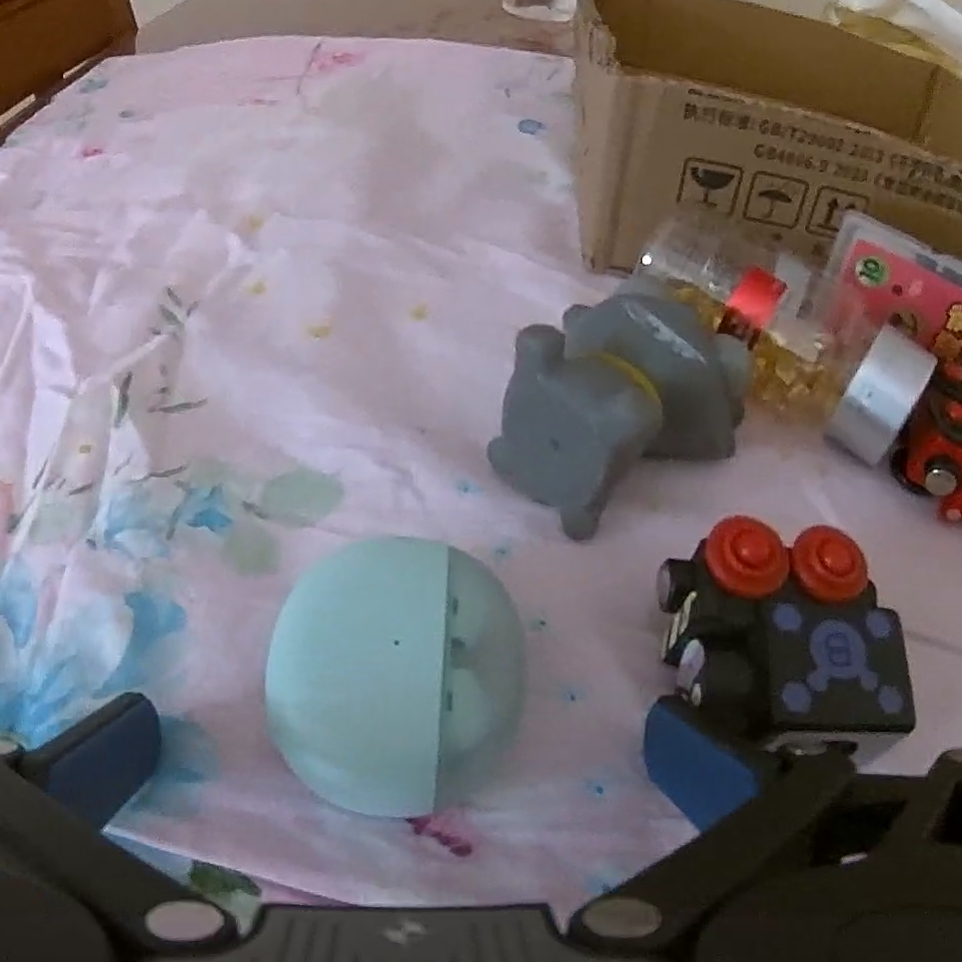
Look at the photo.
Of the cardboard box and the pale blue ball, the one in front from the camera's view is the pale blue ball.
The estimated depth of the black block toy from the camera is 13cm.
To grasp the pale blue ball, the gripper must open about 5cm.
